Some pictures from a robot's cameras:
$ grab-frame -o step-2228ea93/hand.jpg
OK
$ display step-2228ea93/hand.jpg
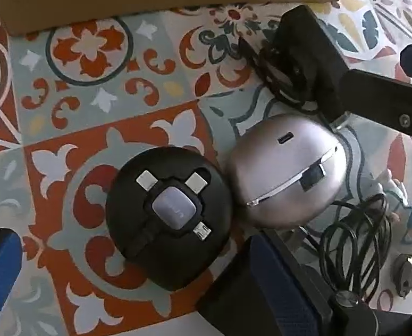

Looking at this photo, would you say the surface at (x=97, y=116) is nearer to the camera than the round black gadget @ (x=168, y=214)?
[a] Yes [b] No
b
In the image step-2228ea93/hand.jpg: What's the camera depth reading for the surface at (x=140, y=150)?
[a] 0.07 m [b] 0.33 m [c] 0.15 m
c
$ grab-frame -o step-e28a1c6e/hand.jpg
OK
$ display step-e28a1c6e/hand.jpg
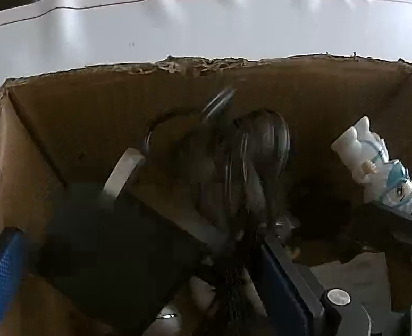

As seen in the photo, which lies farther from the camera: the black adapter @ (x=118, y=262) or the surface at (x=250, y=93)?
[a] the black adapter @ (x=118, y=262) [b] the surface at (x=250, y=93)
b
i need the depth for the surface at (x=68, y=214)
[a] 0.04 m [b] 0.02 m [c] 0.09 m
c
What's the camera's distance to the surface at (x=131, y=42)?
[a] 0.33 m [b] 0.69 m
a
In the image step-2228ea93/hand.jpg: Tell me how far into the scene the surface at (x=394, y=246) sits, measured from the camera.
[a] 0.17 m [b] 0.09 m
a
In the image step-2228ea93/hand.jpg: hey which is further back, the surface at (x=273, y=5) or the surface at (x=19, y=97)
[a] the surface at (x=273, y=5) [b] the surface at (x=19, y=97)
a
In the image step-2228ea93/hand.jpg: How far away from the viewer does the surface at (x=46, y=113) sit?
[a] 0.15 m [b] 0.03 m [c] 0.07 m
a
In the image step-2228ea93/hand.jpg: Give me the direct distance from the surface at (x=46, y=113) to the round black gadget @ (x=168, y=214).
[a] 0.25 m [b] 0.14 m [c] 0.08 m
c
